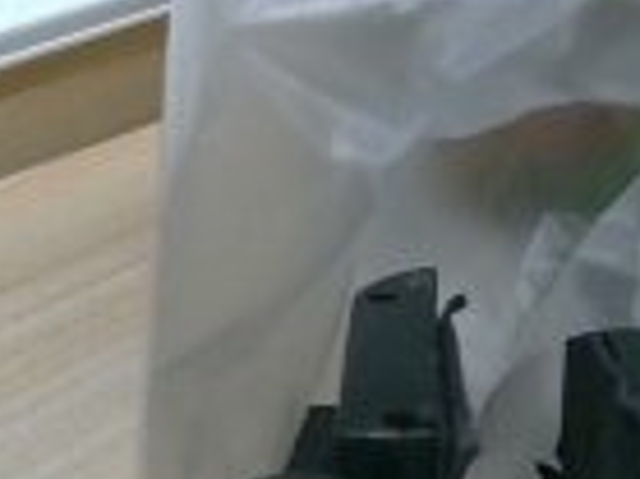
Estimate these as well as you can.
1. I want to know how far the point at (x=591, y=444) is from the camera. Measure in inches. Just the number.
3.4
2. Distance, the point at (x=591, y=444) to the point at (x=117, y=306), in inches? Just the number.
4.3
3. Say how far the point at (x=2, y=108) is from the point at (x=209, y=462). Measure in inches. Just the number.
3.5
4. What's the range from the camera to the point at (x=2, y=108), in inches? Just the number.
8.0
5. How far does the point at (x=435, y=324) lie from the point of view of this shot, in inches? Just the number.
3.8
